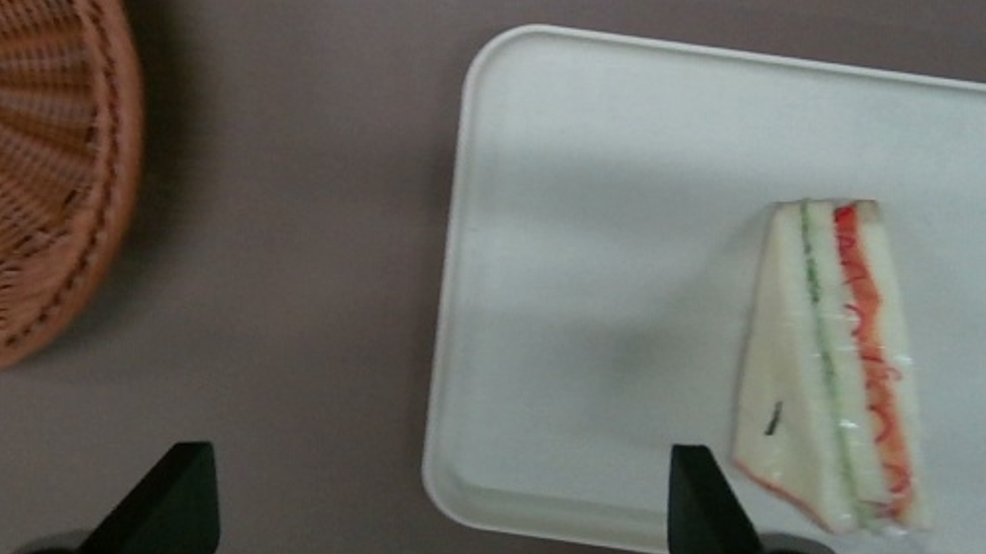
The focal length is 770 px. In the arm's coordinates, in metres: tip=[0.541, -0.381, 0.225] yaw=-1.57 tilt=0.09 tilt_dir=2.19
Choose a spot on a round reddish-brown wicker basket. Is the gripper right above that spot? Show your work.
Round reddish-brown wicker basket: at (0, 58)
Going straight down, the gripper lands at: (511, 217)
Gap right in the image ≈ -0.244 m
Gap up in the image ≈ 0.080 m
Image right, in the arm's axes = (cos(yaw), sin(yaw)) = (cos(-1.57), sin(-1.57)) = (0.001, -1.000)
Image up, in the arm's axes = (-sin(yaw), cos(yaw)) = (1.000, 0.001)
Move = gap right × image right + gap up × image up = -0.244 × (0.001, -1.000) + 0.080 × (1.000, 0.001) = (0.080, 0.244) m
New position = tip + move = (0.541, -0.381) + (0.080, 0.244) = (0.621, -0.137) m
Distance to move = √(0.080² + 0.244²) = 0.257 m
Lined up (within 0.02 m)? 0.257 ≥ 0.02, so no
